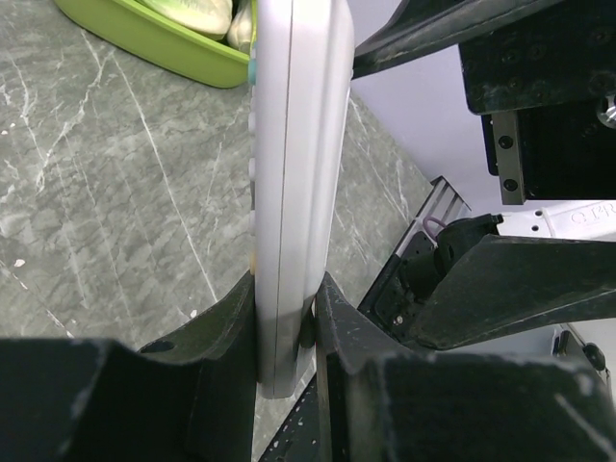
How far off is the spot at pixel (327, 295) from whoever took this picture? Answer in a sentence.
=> The spot at pixel (327, 295) is at a depth of 112 millimetres.
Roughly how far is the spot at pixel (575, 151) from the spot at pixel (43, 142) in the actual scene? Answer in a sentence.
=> The Euclidean distance from the spot at pixel (575, 151) to the spot at pixel (43, 142) measures 397 millimetres.
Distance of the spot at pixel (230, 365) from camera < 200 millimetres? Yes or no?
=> yes
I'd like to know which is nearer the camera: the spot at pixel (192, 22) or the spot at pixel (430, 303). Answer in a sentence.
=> Measured from the camera, the closer of the spot at pixel (192, 22) and the spot at pixel (430, 303) is the spot at pixel (430, 303).
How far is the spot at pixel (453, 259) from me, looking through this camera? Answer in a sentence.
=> Seen from the camera, the spot at pixel (453, 259) lies at a depth of 455 millimetres.
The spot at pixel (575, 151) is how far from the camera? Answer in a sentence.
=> The distance between the camera and the spot at pixel (575, 151) comes out to 153 millimetres.
